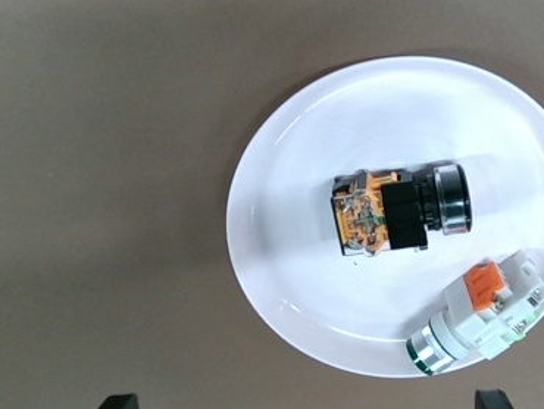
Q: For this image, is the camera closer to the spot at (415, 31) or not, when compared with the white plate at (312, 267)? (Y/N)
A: Y.
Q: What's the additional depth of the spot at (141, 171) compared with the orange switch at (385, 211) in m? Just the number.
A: 0.042
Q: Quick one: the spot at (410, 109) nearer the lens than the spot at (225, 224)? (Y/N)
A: Y.
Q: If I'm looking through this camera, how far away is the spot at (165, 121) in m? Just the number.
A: 0.299
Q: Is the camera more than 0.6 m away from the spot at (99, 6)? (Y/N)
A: N.
